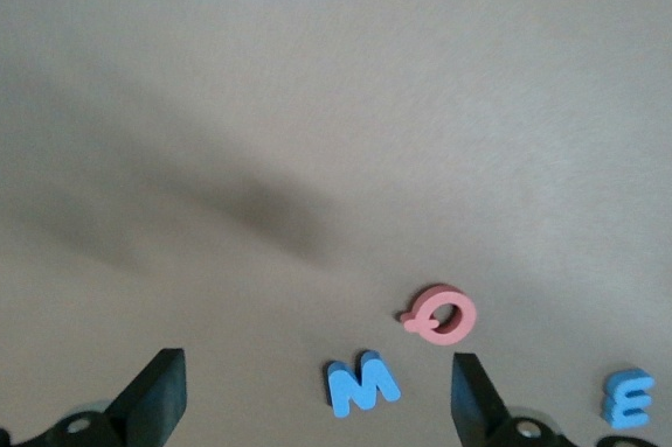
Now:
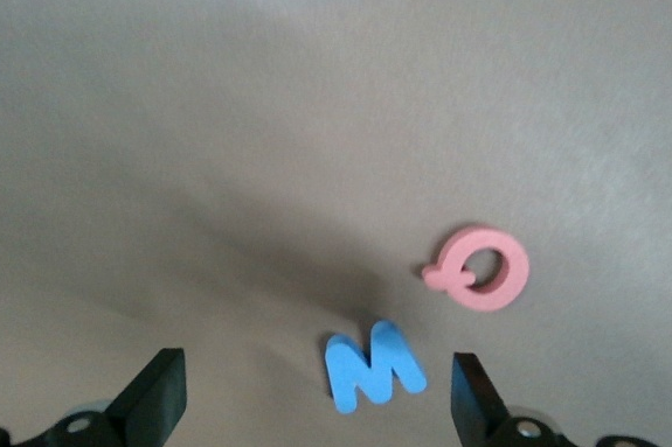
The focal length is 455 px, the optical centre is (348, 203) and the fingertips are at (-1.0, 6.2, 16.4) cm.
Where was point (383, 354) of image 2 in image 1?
[370, 375]
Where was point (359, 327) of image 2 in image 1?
[352, 356]
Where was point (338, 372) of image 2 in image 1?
[336, 388]
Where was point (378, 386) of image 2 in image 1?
[365, 398]
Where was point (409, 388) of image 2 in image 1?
[388, 398]
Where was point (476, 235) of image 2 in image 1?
[441, 294]
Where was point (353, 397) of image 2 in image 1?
[347, 405]
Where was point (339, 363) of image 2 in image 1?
[338, 383]
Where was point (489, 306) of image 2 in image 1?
[447, 342]
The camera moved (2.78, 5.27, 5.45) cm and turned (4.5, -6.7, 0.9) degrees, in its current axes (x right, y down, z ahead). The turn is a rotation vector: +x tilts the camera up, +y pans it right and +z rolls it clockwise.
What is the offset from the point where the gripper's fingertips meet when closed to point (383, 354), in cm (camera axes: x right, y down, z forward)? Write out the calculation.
In image 1: (370, 375)
Lens distortion: small
Without the rotation = (370, 375) rotated by (-4.5, 6.7, -0.9) degrees = (429, 419)
Parallax in y = 419 − 354 = 65 px
Pixels from centre = 419 − 203 = 216 px
Depth = (focal length × move down − pixels from centre × move ahead) ÷ parallax = (455 × 5.27 − 216 × 5.45) ÷ 65 = (2397.85 − 1177.2) ÷ 65 = 1220.65 ÷ 65 = 18.8 cm
Right of the camera = (x − centre x) × depth ÷ focal length = (383 − 348) × 18.8 ÷ 455 = 1.4 cm
Down from the camera = (y − centre y) × depth ÷ focal length = (354 − 203) × 18.8 ÷ 455 = 6.2 cm
Offset = (right, down, depth) − fingertips = (1.4, 6.2, 18.8) − (-1.0, 6.2, 16.4) = (2.4, 0.0, 2.4) cm
Would the fingertips close on that exact spot? no
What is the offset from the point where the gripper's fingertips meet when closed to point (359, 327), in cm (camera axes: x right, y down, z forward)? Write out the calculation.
In image 1: (352, 356)
Lens distortion: small
Without the rotation = (352, 356) rotated by (-4.5, 6.7, -0.9) degrees = (409, 398)
Parallax in y = 398 − 327 = 71 px
Pixels from centre = 398 − 203 = 195 px
Depth = (focal length × move down − pixels from centre × move ahead) ÷ parallax = (455 × 5.27 − 195 × 5.45) ÷ 71 = (2397.85 − 1062.75) ÷ 71 = 1335.1 ÷ 71 = 18.8 cm
Right of the camera = (x − centre x) × depth ÷ focal length = (359 − 348) × 18.8 ÷ 455 = 0.5 cm
Down from the camera = (y − centre y) × depth ÷ focal length = (327 − 203) × 18.8 ÷ 455 = 5.1 cm
Offset = (right, down, depth) − fingertips = (0.5, 5.1, 18.8) − (-1.0, 6.2, 16.4) = (1.5, -1.1, 2.4) cm
Would the fingertips close on that exact spot? no
